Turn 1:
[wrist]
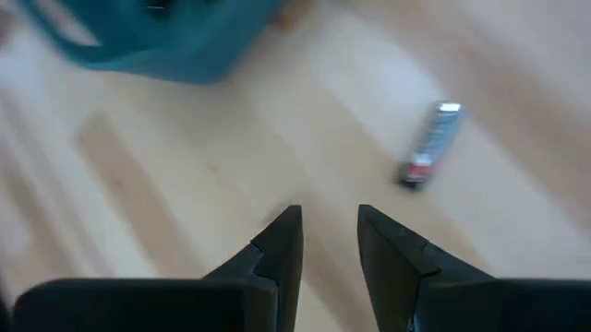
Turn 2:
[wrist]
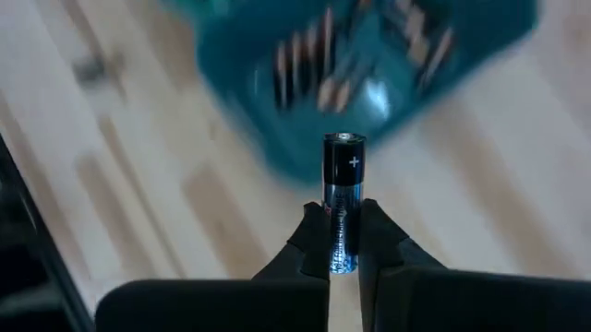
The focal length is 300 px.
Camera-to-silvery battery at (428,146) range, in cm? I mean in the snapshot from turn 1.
16.3 cm
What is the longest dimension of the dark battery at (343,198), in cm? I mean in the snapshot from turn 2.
4.2 cm
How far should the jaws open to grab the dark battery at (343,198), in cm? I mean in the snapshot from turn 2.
1.2 cm
